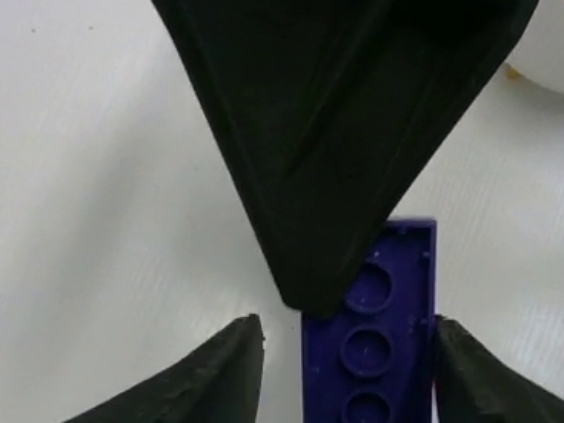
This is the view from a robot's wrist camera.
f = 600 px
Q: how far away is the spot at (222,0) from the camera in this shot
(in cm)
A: 10.7 centimeters.
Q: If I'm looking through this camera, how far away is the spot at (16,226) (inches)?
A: 14.0 inches.
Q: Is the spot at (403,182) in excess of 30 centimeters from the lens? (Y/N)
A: N.
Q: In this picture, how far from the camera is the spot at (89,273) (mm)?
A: 350 millimeters.
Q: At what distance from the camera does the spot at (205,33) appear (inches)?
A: 4.2 inches.
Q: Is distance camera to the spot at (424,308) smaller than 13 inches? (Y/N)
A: Y.
